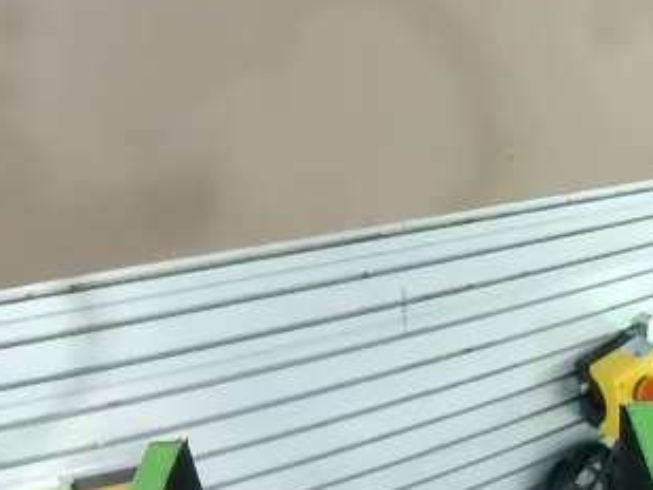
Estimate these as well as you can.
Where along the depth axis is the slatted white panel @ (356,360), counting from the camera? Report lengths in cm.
About 62.7 cm
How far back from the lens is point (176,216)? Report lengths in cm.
About 39.1 cm
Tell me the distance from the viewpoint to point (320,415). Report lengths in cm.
About 62.4 cm
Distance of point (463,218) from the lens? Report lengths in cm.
About 63.9 cm
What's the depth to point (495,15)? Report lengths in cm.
About 44.4 cm
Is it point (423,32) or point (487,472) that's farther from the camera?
Point (487,472)
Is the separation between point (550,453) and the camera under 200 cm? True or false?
True
